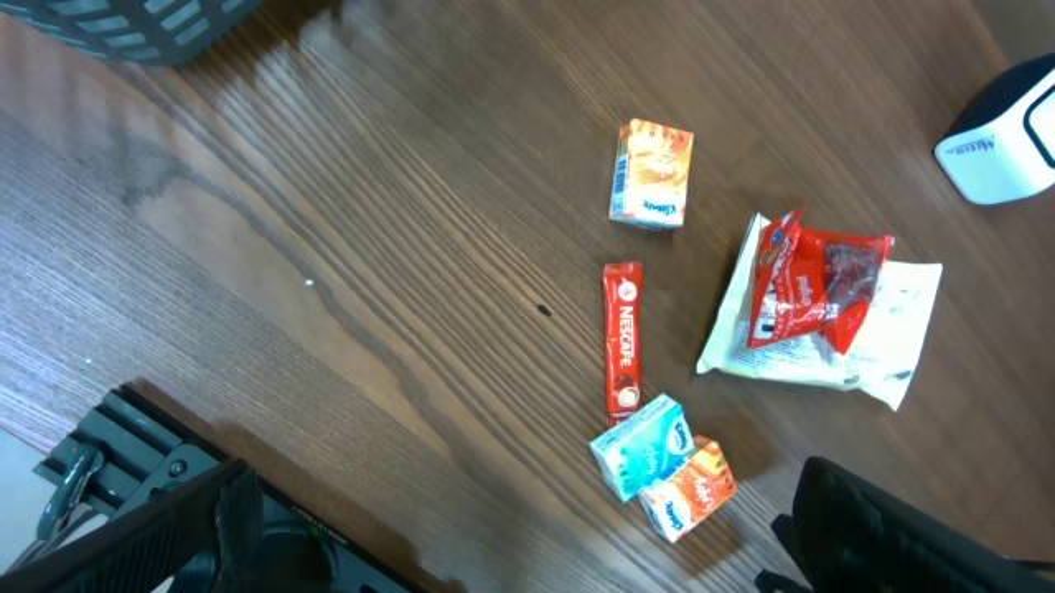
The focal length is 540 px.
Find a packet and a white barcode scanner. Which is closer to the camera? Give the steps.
Packet: at (643, 450), depth ≈ 39.9 cm
White barcode scanner: at (994, 154), depth ≈ 47.7 cm
Compare the depths: 39.9 < 47.7
Closer: packet
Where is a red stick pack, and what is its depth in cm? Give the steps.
Pixel: (623, 274)
Endpoints: (623, 264), (623, 419)
Size in pixels = 419 - 264 = 155 px
True size ≈ 12.2 cm
Depth = focal length × true size / size in pixels = 540 × 12.2 / 155 = 42.5 cm
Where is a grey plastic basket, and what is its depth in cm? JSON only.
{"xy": [152, 32], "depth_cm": 26.8}
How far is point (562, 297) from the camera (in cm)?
41.1
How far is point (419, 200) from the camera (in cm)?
37.7
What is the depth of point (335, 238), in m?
0.361
